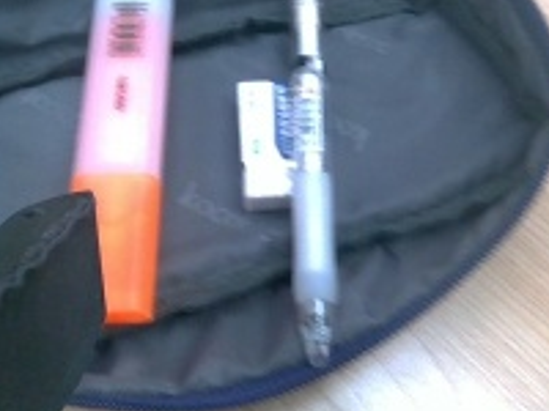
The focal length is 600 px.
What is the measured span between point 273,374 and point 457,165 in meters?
0.092

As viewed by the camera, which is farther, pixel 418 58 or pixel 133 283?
pixel 418 58

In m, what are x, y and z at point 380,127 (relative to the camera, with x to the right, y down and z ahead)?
(0.036, -0.027, 0.202)

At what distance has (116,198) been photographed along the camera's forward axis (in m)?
0.163

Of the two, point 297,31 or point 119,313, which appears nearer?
point 119,313

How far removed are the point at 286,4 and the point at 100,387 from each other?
0.153 m

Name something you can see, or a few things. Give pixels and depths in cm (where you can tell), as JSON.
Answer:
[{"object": "clear pen", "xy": [308, 160]}, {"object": "small white eraser", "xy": [262, 138], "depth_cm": 18.7}, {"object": "orange-capped pink highlighter", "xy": [122, 132], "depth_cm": 17.2}, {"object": "open dark pencil case", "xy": [426, 78], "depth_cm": 21.3}]

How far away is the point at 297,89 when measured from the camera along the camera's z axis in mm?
187

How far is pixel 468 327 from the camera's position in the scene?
0.601ft

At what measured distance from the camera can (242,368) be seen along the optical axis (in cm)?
15.4

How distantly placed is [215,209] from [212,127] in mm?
31

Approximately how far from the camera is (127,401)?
0.464 ft

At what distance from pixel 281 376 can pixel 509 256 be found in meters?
0.092

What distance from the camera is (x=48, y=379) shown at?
3.05 inches

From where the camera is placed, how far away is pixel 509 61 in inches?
8.27

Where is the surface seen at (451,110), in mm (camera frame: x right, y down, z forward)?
(62, -33, 205)

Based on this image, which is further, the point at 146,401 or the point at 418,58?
the point at 418,58

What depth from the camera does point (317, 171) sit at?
0.570 ft
